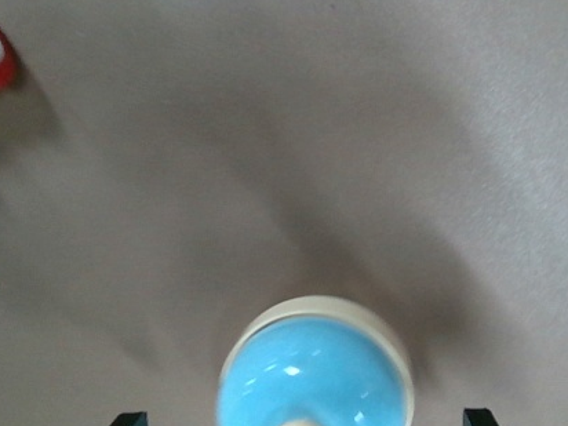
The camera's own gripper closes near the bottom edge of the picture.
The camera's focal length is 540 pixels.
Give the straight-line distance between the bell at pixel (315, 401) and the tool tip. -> approximately 0.024 m
